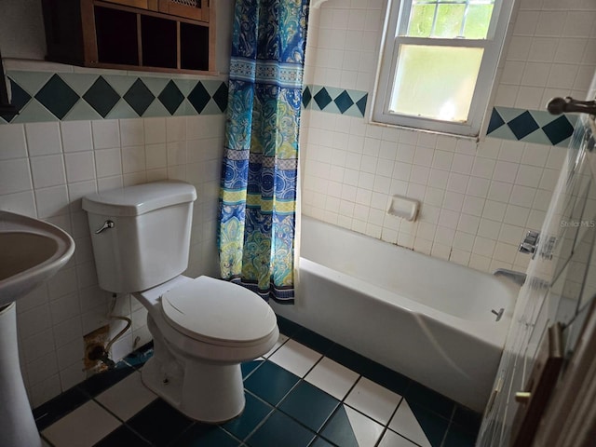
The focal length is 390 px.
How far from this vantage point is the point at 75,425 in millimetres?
1464

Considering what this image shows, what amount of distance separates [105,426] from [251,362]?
0.65 metres

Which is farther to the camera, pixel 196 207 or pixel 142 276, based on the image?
pixel 196 207

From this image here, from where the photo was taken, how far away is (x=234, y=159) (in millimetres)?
1849

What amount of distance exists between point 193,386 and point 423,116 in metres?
1.79

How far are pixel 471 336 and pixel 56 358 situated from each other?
1.65 meters

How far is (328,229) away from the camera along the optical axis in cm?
260

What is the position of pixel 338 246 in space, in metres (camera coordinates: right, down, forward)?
(0.27, 0.15, 2.57)

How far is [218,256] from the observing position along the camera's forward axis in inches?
80.4

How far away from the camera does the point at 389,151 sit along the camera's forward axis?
7.44ft

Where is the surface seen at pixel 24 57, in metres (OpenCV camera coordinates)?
(-0.81, -0.49, 1.15)

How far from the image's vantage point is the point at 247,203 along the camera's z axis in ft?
6.45

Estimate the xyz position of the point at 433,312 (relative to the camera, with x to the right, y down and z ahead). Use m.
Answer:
(0.60, 0.39, 1.71)

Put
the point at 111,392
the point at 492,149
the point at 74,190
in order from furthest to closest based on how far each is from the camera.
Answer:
the point at 492,149
the point at 111,392
the point at 74,190

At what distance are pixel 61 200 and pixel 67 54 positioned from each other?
49 cm

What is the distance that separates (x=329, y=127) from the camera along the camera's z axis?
2.46 metres

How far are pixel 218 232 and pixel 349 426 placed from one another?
1075 millimetres

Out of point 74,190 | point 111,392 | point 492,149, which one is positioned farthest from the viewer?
point 492,149

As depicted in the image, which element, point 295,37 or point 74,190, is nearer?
point 74,190

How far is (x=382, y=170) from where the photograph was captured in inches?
91.4

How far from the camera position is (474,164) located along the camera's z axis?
202cm

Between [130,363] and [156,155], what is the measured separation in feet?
3.15

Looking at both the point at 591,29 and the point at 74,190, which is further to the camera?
the point at 591,29
